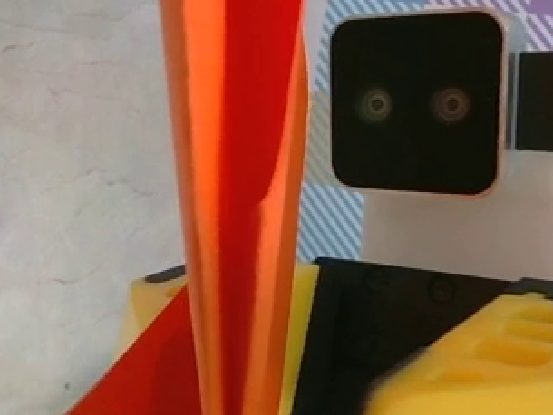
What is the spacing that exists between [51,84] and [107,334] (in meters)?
0.199

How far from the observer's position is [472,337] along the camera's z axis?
109mm

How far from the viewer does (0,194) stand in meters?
0.342

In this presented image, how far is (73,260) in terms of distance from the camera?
1.400ft

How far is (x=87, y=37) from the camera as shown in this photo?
39.9 cm

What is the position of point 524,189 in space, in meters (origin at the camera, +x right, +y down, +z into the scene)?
(0.060, -0.004, 0.175)

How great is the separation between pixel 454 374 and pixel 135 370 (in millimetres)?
53

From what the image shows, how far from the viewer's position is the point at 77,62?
390mm

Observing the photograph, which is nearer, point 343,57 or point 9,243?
point 343,57

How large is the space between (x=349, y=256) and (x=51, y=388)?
32.8 centimetres

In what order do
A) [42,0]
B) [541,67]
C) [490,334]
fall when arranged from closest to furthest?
[490,334] < [541,67] < [42,0]

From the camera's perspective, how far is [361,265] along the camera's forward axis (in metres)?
0.174

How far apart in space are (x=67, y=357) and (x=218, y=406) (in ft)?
1.318

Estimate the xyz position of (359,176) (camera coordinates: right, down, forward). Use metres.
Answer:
(0.020, -0.008, 0.179)

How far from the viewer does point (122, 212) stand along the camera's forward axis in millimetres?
485

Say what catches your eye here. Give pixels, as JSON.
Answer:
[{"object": "paper", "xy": [236, 60]}]

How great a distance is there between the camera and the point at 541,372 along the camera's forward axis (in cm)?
9.6

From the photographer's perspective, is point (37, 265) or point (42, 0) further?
point (37, 265)
